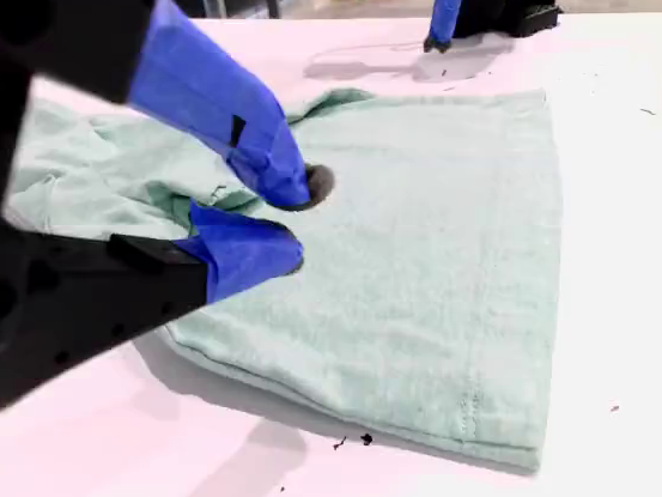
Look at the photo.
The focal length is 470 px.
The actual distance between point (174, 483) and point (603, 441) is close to 13.3 centimetres.
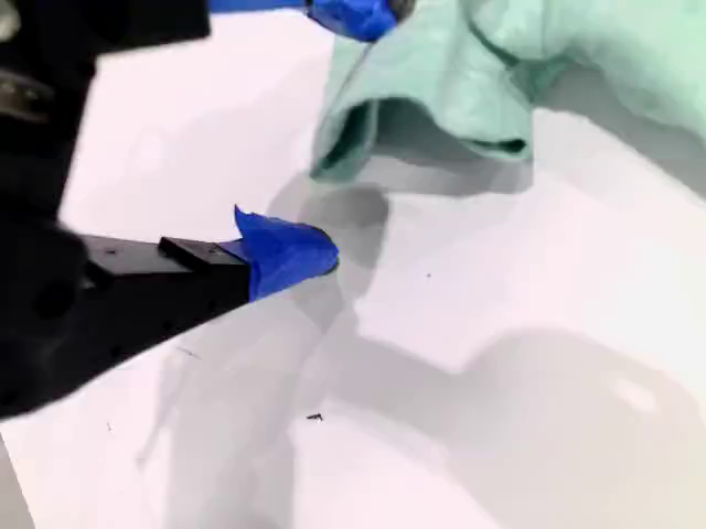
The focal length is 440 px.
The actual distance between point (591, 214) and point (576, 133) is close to 3.0 centimetres.
